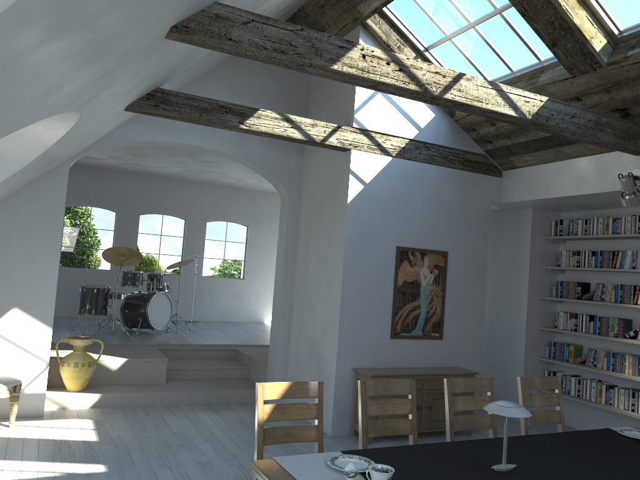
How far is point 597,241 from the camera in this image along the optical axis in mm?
6974

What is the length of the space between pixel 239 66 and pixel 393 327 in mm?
3666

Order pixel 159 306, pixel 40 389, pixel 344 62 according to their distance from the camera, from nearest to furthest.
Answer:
pixel 344 62 → pixel 40 389 → pixel 159 306

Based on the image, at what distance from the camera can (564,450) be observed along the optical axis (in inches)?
134

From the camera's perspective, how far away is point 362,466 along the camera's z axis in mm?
2840

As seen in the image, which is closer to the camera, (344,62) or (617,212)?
(344,62)

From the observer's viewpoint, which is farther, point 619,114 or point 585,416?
point 585,416

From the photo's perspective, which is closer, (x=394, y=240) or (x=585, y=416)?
(x=394, y=240)

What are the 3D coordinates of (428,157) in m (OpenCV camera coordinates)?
(1.28, -0.98, 6.54)

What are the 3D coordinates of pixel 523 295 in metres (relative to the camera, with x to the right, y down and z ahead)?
(2.66, 0.73, 7.25)

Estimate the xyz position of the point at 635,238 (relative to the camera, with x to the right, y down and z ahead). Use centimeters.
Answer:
(366, -2, 642)

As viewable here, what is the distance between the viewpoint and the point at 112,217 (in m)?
11.1

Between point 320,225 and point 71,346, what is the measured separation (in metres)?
3.84

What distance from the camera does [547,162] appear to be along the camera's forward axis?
21.1 feet

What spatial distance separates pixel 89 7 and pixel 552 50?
13.9 feet

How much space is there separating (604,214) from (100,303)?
289 inches

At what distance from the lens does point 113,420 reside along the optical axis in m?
5.84

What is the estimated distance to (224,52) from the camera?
359 centimetres

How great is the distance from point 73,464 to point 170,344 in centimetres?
364

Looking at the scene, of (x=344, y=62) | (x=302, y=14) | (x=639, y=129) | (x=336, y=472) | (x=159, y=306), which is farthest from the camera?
(x=159, y=306)

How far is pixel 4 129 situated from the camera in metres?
3.02

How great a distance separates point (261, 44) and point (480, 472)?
281 cm

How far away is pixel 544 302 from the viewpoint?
7323 millimetres
